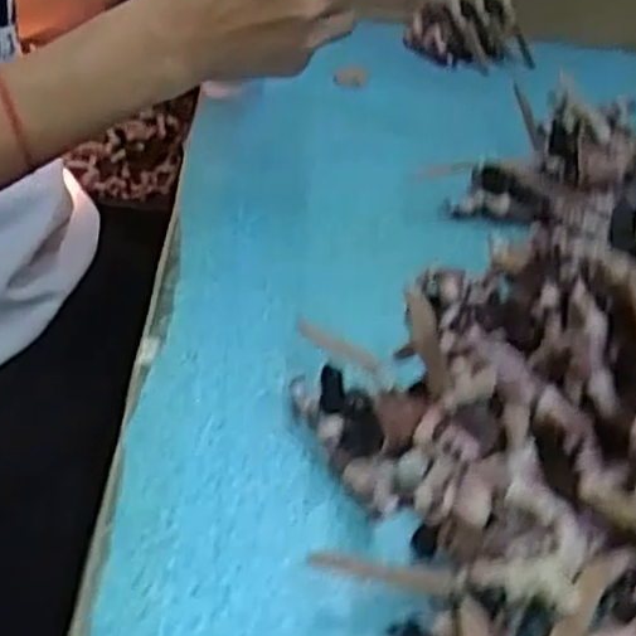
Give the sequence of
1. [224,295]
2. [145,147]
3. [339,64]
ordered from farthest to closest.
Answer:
[145,147]
[339,64]
[224,295]

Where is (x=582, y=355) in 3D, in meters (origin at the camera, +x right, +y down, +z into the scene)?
(0.092, 0.013, 0.330)

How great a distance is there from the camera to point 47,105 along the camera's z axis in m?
0.44

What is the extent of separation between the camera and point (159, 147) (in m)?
0.98

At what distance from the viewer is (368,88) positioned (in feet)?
2.16

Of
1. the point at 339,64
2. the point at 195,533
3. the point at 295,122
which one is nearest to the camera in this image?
the point at 195,533

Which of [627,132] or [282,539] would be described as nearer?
[282,539]

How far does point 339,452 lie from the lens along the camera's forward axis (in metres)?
0.34

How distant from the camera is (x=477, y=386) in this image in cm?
32.4

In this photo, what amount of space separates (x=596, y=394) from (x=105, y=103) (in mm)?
267

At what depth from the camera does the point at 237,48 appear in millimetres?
456

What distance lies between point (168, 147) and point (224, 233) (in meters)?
0.52

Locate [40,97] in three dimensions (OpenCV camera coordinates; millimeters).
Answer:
(-127, -101, 439)

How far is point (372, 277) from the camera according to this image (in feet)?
1.56

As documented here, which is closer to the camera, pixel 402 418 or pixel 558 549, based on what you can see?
pixel 558 549

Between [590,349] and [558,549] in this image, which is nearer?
[558,549]

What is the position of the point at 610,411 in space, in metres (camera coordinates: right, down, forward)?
(0.101, 0.032, 0.328)

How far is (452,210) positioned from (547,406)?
0.21 meters

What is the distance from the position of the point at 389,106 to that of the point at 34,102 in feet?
0.90

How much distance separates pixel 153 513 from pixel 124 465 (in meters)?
0.03

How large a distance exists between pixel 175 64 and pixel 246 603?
271 mm

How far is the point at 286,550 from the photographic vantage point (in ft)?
1.02

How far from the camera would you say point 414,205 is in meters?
0.52
